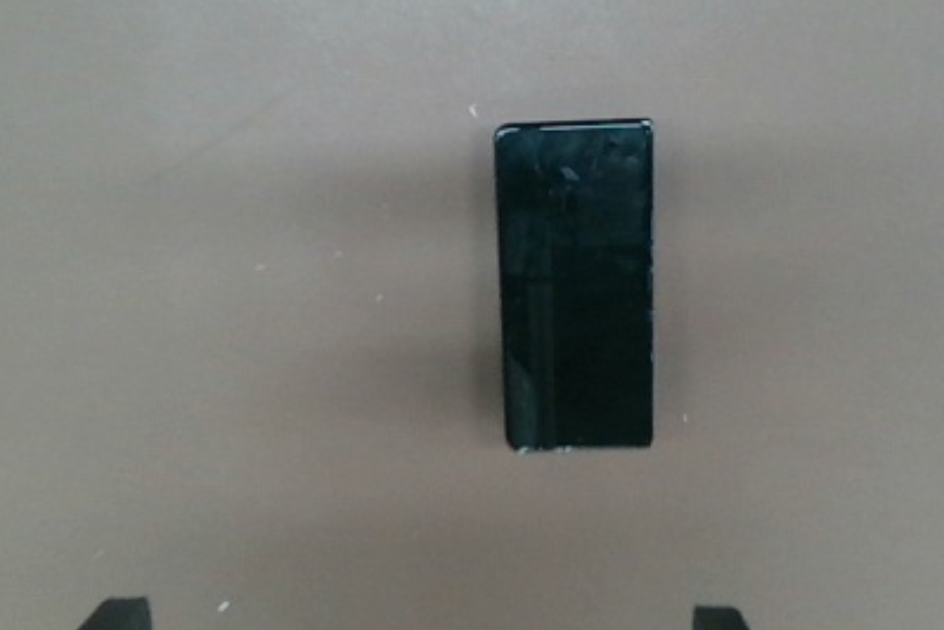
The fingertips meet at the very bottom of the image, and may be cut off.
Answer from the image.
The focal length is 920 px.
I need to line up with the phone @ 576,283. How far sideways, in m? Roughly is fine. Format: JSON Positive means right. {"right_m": 0.05}
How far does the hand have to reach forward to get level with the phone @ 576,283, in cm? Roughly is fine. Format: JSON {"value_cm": 27}
